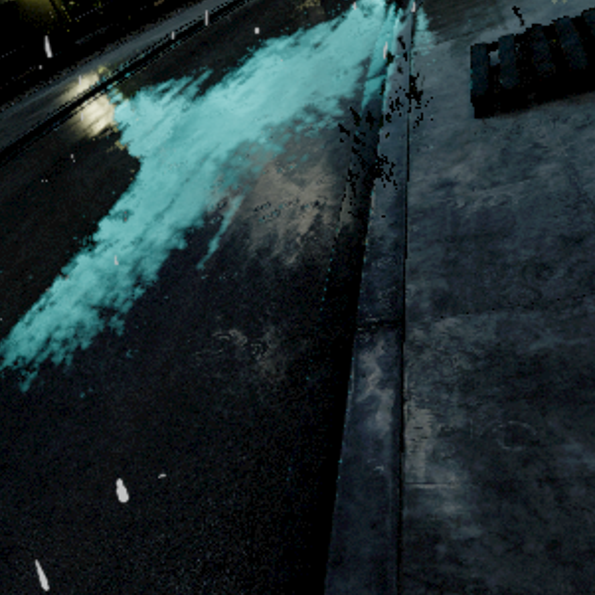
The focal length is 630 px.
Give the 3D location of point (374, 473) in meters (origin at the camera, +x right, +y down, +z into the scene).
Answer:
(0.37, 0.92, 3.51)

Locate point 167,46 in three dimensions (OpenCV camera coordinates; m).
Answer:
(-5.11, -9.72, 23.52)

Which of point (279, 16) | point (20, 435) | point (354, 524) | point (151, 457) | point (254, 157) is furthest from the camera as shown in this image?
point (279, 16)

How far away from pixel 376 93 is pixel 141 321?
5346 mm

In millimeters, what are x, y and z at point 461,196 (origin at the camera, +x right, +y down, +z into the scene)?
(1331, -877, 5758)

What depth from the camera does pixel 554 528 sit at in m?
3.04

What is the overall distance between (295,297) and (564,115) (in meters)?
3.05

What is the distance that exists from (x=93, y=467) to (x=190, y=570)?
1379 mm

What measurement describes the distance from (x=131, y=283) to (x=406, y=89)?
440cm

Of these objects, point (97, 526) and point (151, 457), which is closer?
point (97, 526)

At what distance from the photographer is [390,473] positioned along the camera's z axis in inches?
137

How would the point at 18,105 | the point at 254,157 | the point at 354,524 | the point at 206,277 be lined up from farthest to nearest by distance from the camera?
1. the point at 18,105
2. the point at 254,157
3. the point at 206,277
4. the point at 354,524

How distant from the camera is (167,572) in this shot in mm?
3697

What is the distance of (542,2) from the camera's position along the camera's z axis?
31.9ft

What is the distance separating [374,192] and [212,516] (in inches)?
141

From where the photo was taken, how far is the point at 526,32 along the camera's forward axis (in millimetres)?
8098

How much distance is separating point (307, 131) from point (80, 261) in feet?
12.7

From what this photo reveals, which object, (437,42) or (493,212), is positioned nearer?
(493,212)

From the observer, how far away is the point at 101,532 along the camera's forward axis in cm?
409

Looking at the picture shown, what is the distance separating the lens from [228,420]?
4.66 meters

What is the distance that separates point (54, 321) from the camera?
6990 millimetres

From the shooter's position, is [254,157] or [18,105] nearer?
[254,157]
